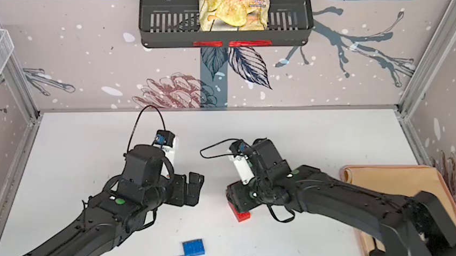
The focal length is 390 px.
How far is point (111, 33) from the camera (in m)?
1.086
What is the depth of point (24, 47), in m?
1.097
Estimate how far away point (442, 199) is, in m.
1.009
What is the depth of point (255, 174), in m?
0.777
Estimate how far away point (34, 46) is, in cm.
110.0
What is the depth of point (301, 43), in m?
0.930
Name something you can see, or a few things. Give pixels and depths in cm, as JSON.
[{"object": "small blue lego brick", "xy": [194, 248], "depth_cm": 91.5}, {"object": "black wire basket", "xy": [165, 18], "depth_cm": 96.3}]
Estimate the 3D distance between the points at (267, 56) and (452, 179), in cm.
61.1
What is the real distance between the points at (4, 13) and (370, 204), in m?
0.984
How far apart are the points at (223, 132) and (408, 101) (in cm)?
59.0
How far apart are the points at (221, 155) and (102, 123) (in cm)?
53.9
